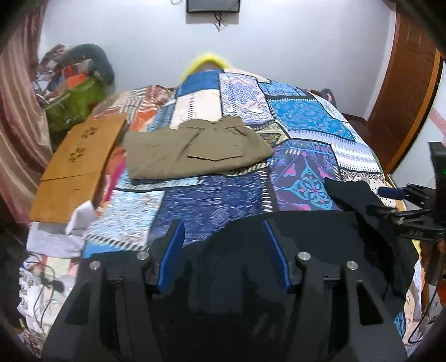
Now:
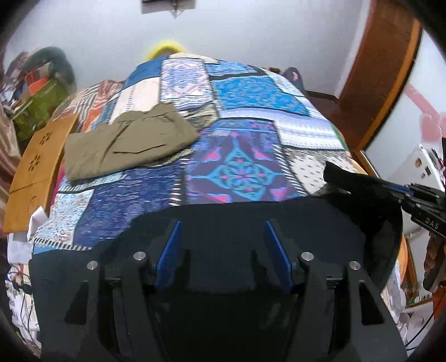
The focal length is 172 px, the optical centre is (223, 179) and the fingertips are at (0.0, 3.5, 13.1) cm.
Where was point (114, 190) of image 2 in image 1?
[193, 194]
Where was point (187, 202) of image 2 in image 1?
[279, 209]
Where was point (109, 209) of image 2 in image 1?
[191, 212]
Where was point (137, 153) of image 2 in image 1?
[215, 161]
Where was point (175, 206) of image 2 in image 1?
[269, 212]
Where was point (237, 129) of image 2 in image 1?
[305, 149]
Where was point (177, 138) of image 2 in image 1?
[253, 151]
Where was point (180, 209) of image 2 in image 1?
[277, 214]
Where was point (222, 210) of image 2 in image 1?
[312, 216]
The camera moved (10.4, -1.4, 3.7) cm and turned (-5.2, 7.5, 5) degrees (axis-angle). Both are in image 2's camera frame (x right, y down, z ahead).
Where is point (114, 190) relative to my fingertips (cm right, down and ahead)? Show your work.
In image 1: (193, 194)
Lens distortion: too large to triangulate
Estimated depth ≈ 27.0 cm
Right of the camera ≈ -20.2 cm
Down from the camera ≈ 2.0 cm
From the fingertips = (right, down, depth) - fingertips = (-20.2, 2.0, 27.0) - (0.0, 3.5, 13.1) = (-20.2, -1.5, 13.9) cm
Between the fingers? no
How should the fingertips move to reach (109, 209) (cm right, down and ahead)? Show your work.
In image 1: (191, 212)
Lens distortion: too large to triangulate
Estimated depth ≈ 23.9 cm
Right of the camera ≈ -19.1 cm
Down from the camera ≈ 5.0 cm
From the fingertips = (right, down, depth) - fingertips = (-19.1, 5.0, 23.9) - (0.0, 3.5, 13.1) = (-19.1, 1.5, 10.8) cm
Between the fingers? no
